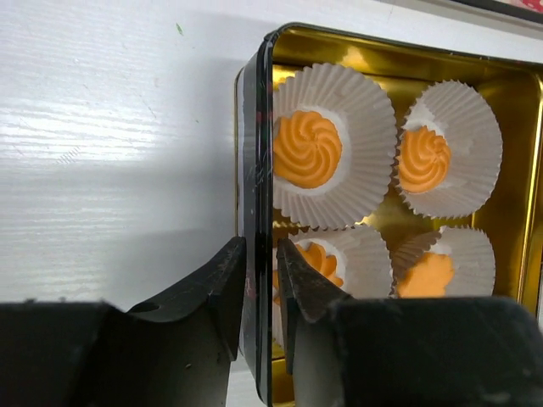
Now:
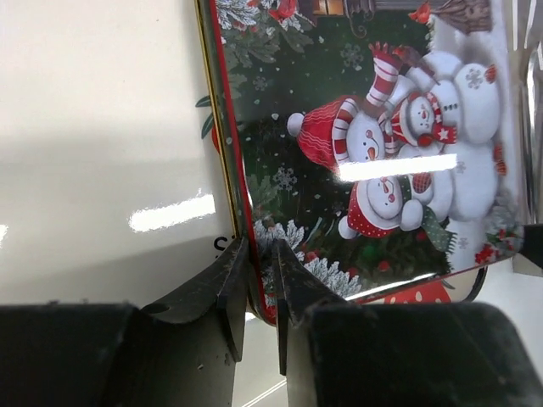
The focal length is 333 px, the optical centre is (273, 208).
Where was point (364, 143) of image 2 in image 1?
out of view
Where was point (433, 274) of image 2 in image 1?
out of view
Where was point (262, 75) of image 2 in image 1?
out of view
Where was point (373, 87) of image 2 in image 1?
out of view
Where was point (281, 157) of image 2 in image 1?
out of view
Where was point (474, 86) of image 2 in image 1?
out of view
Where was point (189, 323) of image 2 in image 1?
on the gripper
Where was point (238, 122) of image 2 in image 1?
out of view
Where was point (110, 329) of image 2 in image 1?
on the gripper
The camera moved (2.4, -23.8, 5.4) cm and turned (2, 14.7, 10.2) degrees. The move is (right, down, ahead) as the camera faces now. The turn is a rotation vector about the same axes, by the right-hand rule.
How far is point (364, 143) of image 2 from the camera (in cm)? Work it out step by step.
In image 1: out of view, so can't triangulate
Depth ~ 15.9 cm
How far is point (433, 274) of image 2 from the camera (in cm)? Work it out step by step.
In image 1: out of view, so can't triangulate
Depth ~ 17.6 cm
